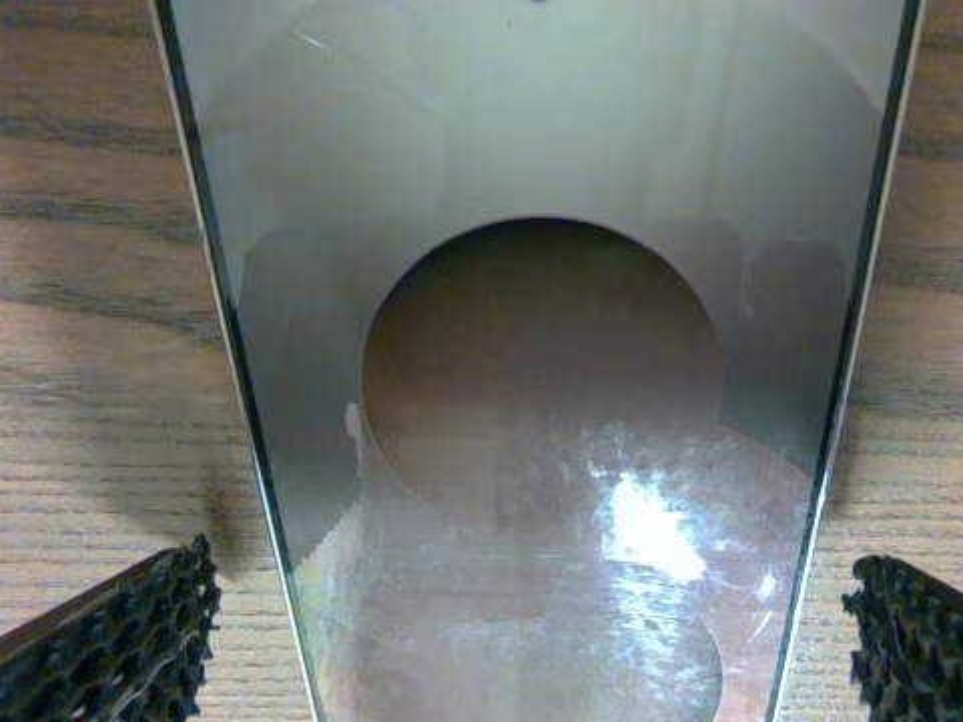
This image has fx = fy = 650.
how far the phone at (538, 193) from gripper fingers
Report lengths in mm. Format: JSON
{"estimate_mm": 56}
